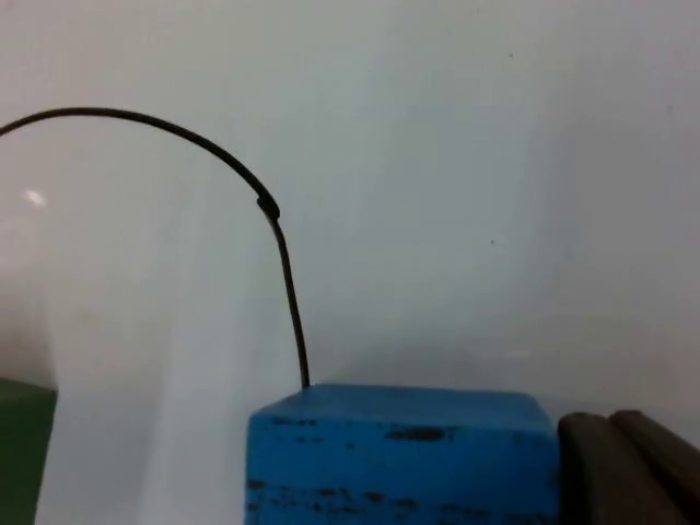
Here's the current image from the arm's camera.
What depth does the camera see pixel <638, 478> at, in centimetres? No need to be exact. 9 cm
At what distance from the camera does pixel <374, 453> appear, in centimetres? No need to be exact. 11 cm
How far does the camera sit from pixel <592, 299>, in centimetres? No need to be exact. 16 cm
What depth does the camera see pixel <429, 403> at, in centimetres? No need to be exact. 14 cm
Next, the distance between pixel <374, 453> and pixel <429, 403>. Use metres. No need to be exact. 0.03 m
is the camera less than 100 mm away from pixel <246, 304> no
